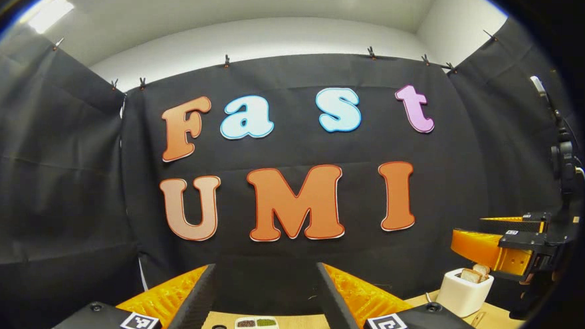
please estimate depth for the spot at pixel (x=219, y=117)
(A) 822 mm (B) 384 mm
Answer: (A) 822 mm
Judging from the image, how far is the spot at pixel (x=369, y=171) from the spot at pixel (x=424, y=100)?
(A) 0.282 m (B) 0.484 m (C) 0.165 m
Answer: (B) 0.484 m
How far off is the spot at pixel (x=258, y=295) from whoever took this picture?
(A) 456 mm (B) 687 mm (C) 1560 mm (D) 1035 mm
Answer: (B) 687 mm
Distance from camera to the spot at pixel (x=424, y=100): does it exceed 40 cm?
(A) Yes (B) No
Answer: (A) Yes
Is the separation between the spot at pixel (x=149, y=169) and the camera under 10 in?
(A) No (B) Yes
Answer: (A) No
